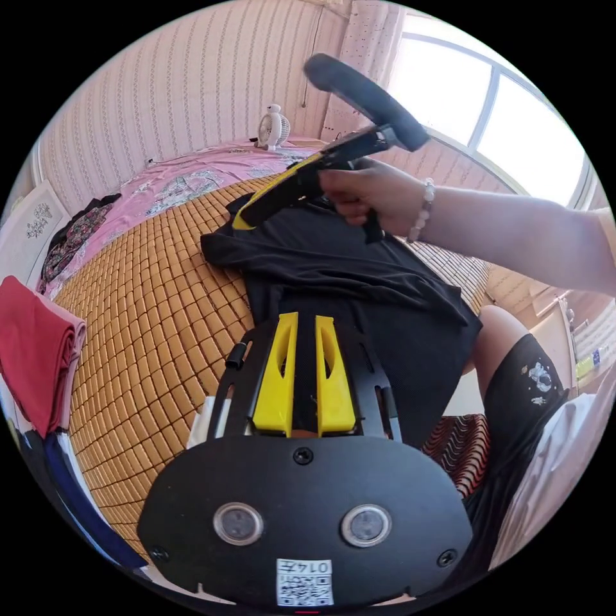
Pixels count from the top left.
Measured from the camera, the spot at pixel (360, 305) is 0.29 m away.
Of the spot at pixel (393, 288) and the spot at pixel (217, 192), the lower depth value goes to the spot at pixel (393, 288).
Between the spot at pixel (448, 282) and the spot at pixel (217, 192), the distance is 0.72 m.
The depth of the spot at pixel (469, 310) is 0.33 m.
Comparing the spot at pixel (185, 283) with the spot at pixel (448, 282), the object at greater depth is the spot at pixel (448, 282).
The spot at pixel (219, 237) lies at roughly 0.30 m from the camera.
